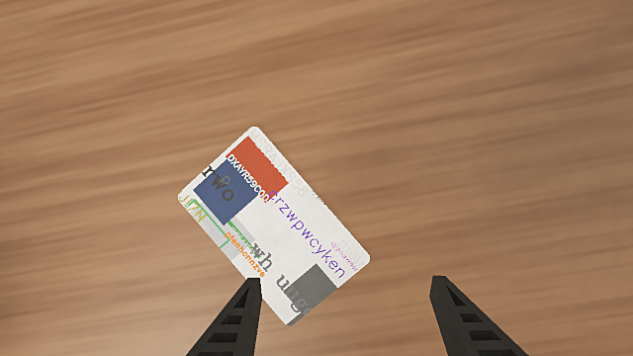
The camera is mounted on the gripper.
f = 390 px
Input: Test item: indicate whether the card located at 273,225 is located left or right of the gripper. Reply in plain English.
Output: From the hand's current position, the card located at 273,225 is to the left.
Input: To line the tool tip up with the point at 631,177, do you move up or down in the image? Reply in plain English.
Output: As shown by the wrist cam, the gripper reaches the point at 631,177 in aim by moving up.
Input: What is the fingertip distance to the point at 313,239? Reply in plain English.
Output: Measured from the fingertips, the point at 313,239 is 4.8 cm away.
Input: Tell me the sideways offset of the point at 316,158 relative to the end effector. Reply in plain English.
Output: The lateral offset of the point at 316,158 from the gripper fingertips is 1.1 cm left.
Input: How far in the gripper's pointing direction does the card located at 273,225 lie beyond the fingertips? Reply in plain English.
Output: Moving straight along its axis, the tool tip reaches the level of the card located at 273,225 after 4.9 cm.
Input: How far must I translate sideways so my jaws align with the point at 631,177? Reply in plain English.
Output: Measured sideways from the fingers, the position of the point at 631,177 is 13.0 cm right.
